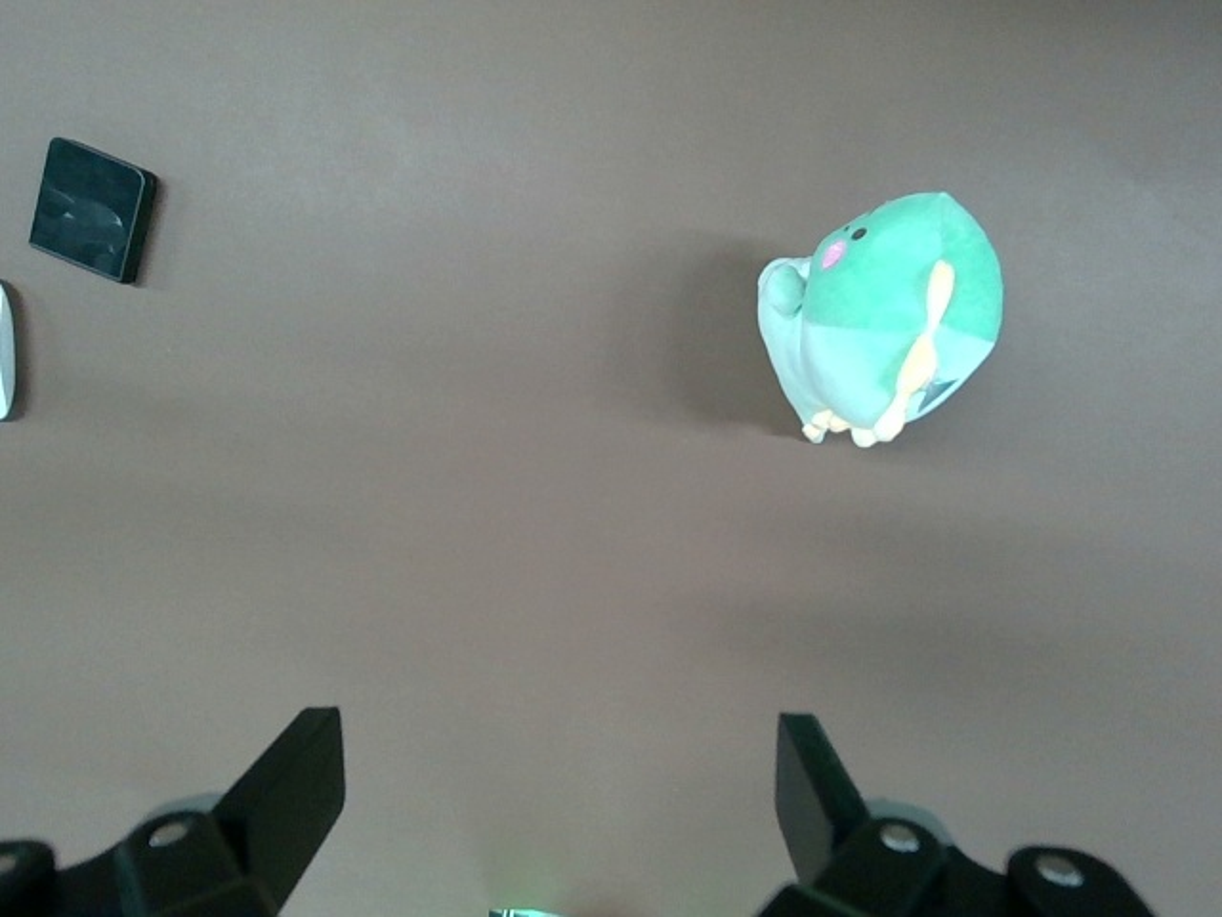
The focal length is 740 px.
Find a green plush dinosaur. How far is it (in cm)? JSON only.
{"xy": [884, 318], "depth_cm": 37.7}
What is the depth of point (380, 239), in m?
0.548
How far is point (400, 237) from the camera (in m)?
0.547
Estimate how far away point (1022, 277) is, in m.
0.533
